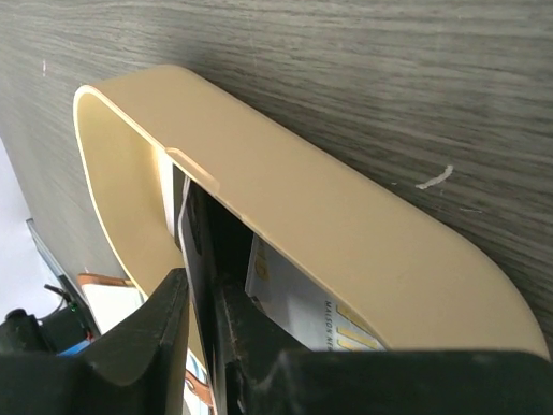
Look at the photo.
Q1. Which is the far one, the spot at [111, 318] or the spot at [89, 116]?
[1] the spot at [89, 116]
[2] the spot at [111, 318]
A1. [2] the spot at [111, 318]

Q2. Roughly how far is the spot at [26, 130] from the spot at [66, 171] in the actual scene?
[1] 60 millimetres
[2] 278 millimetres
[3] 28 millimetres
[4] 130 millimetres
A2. [4] 130 millimetres

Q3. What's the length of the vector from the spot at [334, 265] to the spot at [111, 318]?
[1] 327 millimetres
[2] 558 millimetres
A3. [1] 327 millimetres

